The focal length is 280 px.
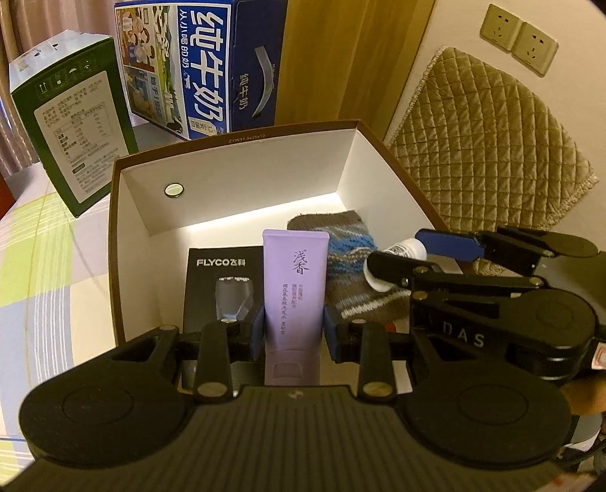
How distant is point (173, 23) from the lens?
0.237 meters

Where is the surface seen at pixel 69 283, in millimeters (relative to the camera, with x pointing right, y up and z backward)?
(-263, -50, -248)

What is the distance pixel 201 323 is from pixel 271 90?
0.287m

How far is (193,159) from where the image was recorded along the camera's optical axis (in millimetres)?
236

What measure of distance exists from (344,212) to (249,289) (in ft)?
0.484

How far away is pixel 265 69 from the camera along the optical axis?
0.289 meters

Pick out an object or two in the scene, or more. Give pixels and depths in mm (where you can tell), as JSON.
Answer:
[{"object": "box", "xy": [235, 181], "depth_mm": 281}, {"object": "knitted pouch", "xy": [341, 249], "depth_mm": 276}, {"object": "purple tube", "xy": [295, 280], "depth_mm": 139}, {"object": "shaver carton", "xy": [219, 280], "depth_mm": 233}, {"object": "counter", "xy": [49, 273]}]

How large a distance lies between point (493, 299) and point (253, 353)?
98mm

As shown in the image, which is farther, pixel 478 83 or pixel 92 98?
pixel 478 83

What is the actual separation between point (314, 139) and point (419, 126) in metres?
0.424

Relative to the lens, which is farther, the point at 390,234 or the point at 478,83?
the point at 478,83

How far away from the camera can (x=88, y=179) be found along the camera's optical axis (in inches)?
11.04

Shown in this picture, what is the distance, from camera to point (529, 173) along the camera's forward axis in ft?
1.226

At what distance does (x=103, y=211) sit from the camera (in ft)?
1.009

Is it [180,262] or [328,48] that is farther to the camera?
[328,48]

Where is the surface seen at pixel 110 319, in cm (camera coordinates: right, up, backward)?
(-19.3, -8.2, -23.9)

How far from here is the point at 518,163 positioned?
1.278 ft

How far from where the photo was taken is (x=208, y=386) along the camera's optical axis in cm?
6.1
